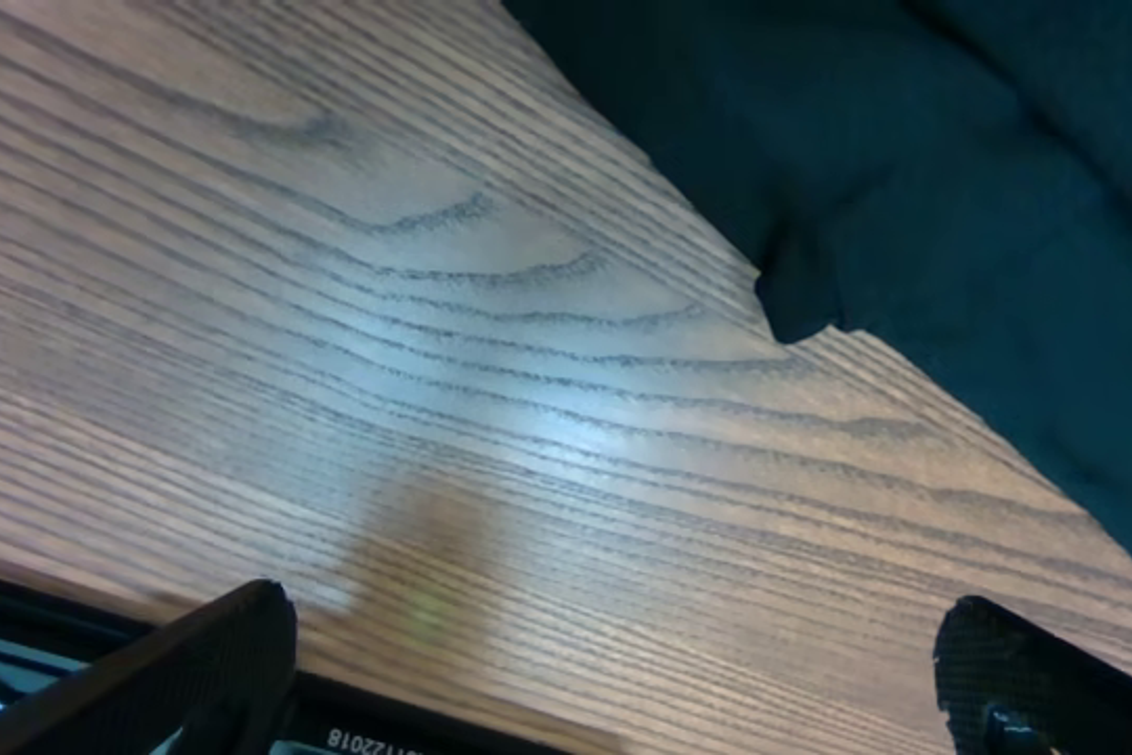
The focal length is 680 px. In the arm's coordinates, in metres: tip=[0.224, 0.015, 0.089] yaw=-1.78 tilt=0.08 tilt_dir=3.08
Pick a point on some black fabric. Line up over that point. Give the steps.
Black fabric: at (984, 168)
Spot straight below the gripper: (613, 314)
Gap right in the picture ≈ 0.089 m
Gap up in the picture ≈ 0.039 m
Picture right, in the arm's axes = (cos(yaw), sin(yaw)) = (cos(-1.78), sin(-1.78)) = (-0.208, -0.978)
Picture up, in the arm's axes = (-sin(yaw), cos(yaw)) = (0.978, -0.208)
Move = gap right × picture right + gap up × picture up = 0.089 × (-0.208, -0.978) + 0.039 × (0.978, -0.208) = (0.020, -0.095) m
New position = tip + move = (0.224, 0.015) + (0.020, -0.095) = (0.244, -0.080) m
Distance to move = √(0.020² + (-0.095)²) = 0.097 m
Already lined up (within 0.02 m)? 0.097 ≥ 0.02, so no
